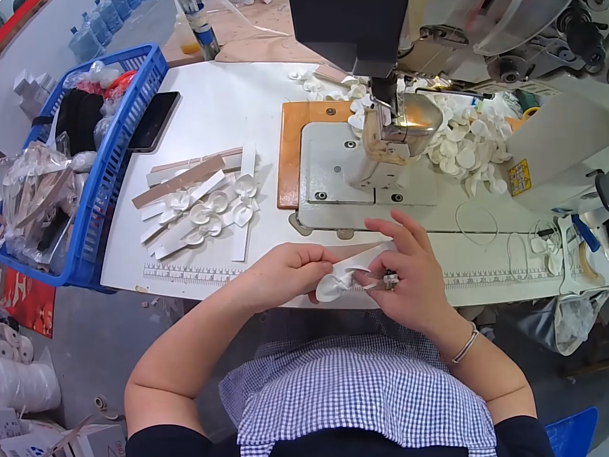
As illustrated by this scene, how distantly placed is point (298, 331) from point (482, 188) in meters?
0.409

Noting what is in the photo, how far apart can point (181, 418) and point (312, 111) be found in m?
0.475

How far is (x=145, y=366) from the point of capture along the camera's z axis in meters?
0.275

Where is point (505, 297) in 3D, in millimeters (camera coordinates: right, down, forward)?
(310, 107, 356)

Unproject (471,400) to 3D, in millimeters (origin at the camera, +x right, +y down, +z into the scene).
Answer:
(168, 173, 216)

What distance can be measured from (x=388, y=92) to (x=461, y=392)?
11.74 inches

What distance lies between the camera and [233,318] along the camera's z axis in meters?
0.284

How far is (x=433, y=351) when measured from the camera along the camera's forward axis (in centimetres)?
31.6

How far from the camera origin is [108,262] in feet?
1.385

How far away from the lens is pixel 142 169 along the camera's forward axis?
47.9 centimetres

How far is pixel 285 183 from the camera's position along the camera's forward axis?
0.436m

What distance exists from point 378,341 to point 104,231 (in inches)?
21.05

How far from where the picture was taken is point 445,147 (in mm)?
400

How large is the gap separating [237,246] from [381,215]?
21.8 cm

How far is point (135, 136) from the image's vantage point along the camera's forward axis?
501 millimetres

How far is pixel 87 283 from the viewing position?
0.426 m

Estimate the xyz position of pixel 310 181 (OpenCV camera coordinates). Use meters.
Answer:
(0.009, -0.069, 0.425)

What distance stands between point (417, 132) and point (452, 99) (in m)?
0.275
